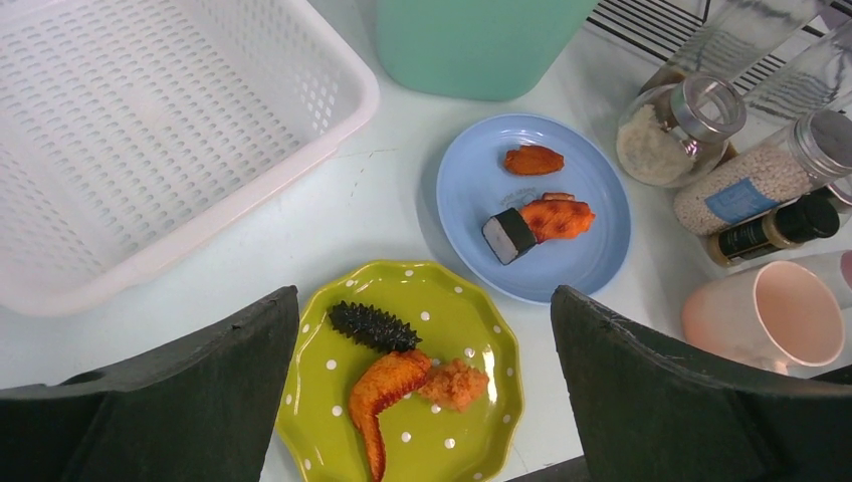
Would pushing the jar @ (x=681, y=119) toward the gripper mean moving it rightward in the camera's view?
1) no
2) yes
1
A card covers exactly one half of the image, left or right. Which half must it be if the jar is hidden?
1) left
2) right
2
